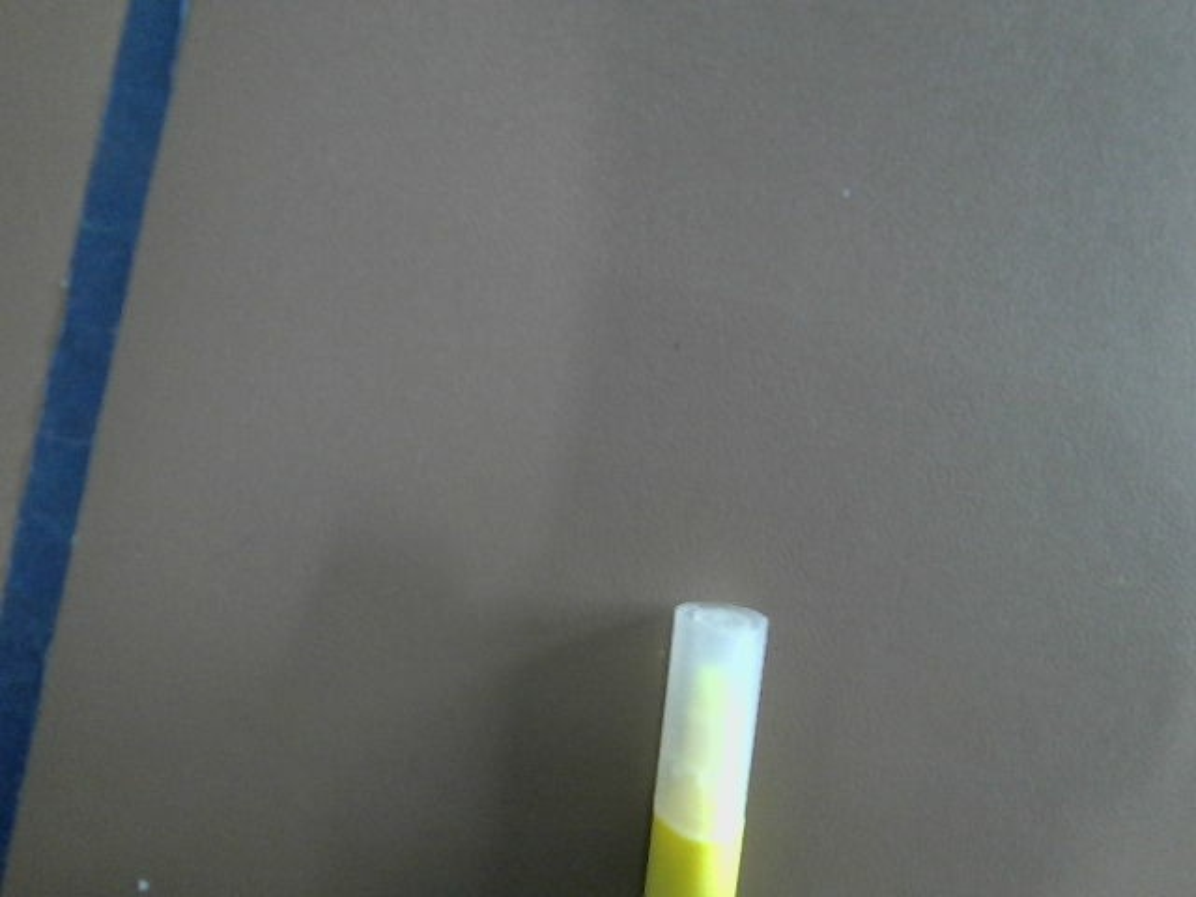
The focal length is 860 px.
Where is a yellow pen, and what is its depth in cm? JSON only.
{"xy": [716, 654], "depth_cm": 14.1}
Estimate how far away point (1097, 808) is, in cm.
15.6
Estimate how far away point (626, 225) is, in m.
0.14
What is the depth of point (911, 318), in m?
0.15
